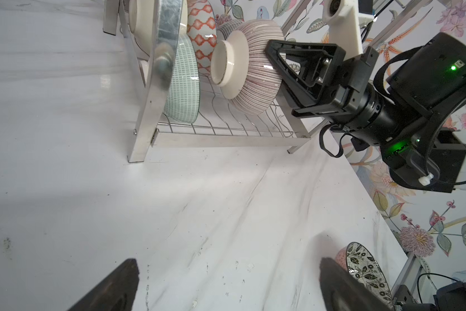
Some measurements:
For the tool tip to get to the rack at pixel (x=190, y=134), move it 0.049 metres left, 0.005 metres up and 0.180 metres forward.
